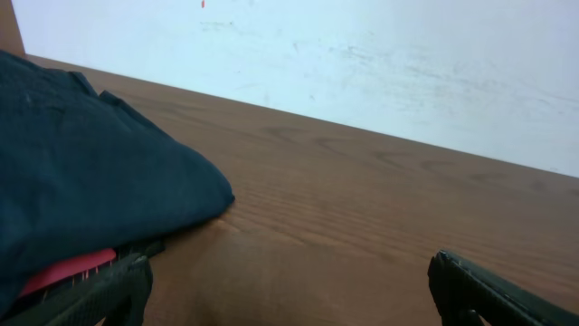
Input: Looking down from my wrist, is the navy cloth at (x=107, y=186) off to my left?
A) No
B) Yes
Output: B) Yes
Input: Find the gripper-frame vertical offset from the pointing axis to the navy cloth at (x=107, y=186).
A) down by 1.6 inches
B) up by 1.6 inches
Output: A) down by 1.6 inches
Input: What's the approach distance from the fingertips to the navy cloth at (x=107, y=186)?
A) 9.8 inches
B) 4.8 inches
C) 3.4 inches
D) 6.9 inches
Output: B) 4.8 inches
